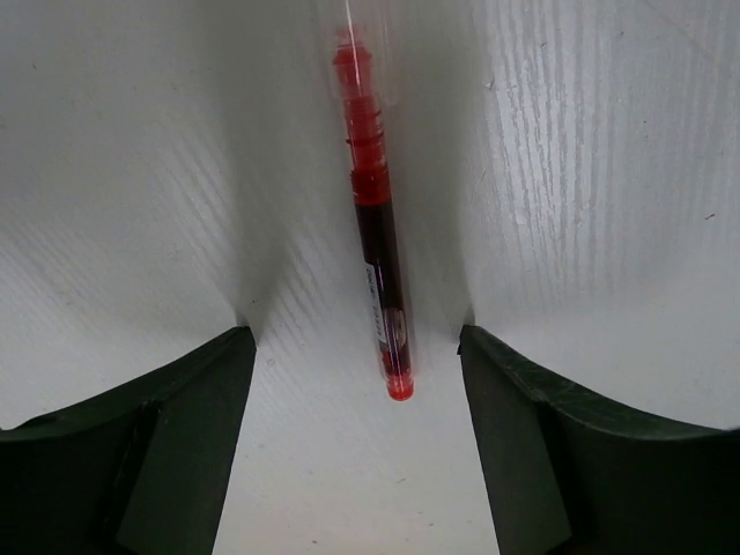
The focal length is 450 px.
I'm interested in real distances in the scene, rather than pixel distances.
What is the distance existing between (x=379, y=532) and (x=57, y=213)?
0.201 meters

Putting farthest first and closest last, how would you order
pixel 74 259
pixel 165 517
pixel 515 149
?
1. pixel 74 259
2. pixel 515 149
3. pixel 165 517

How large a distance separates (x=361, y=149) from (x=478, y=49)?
34 millimetres

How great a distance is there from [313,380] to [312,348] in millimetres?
16

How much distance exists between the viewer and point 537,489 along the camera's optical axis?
0.268ft

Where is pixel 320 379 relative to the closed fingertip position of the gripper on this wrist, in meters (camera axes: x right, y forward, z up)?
(-0.013, 0.012, -0.018)

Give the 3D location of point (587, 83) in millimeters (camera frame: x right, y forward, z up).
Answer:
(49, 103, 46)

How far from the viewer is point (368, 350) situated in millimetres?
153

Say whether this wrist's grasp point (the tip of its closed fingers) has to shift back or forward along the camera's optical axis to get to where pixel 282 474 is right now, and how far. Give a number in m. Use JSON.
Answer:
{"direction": "forward", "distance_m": 0.049}

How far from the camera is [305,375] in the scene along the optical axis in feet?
0.526

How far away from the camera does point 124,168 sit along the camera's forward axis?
116 millimetres

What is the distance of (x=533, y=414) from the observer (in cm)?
8.3

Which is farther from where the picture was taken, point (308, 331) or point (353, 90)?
point (308, 331)

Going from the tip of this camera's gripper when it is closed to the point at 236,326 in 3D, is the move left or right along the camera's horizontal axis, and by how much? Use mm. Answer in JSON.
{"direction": "left", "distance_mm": 39}

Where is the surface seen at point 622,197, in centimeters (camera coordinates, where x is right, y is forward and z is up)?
(6.6, 12.0, 2.3)

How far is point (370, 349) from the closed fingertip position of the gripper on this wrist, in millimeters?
8

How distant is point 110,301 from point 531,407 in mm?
127

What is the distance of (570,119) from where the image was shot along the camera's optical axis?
4.24 inches

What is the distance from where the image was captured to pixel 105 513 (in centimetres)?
6.9

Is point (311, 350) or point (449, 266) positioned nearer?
point (449, 266)

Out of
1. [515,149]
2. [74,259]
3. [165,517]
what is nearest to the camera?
[165,517]

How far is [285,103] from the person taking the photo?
10.6 centimetres

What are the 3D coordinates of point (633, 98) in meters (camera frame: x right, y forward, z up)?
(0.061, 0.105, 0.043)

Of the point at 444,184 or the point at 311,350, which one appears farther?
the point at 311,350

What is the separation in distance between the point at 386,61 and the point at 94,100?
6.9 cm

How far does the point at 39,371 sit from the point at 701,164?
217mm

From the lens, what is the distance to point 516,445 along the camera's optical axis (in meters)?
0.093
